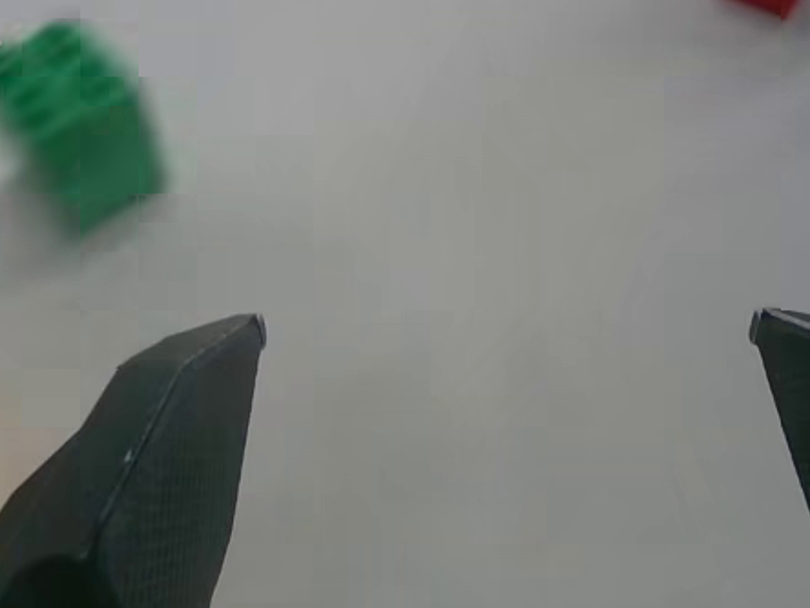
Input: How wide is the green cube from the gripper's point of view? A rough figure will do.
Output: 3 cm.
